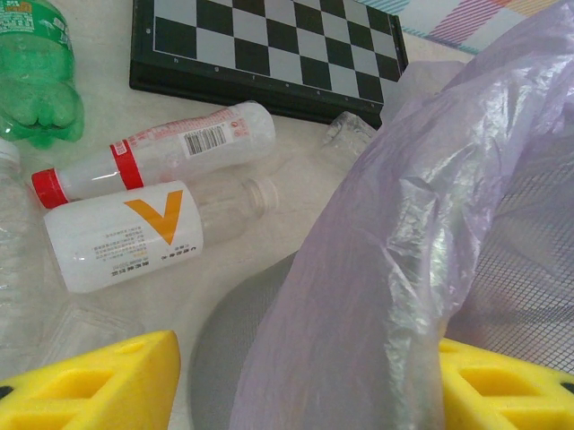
Query: How far is the green bottle at (40, 102) from the white label at (110, 239)?
Result: roughly 4.8 in
Query: narrower than 4 in, the white label at (110, 239)? (Y/N)
Result: Y
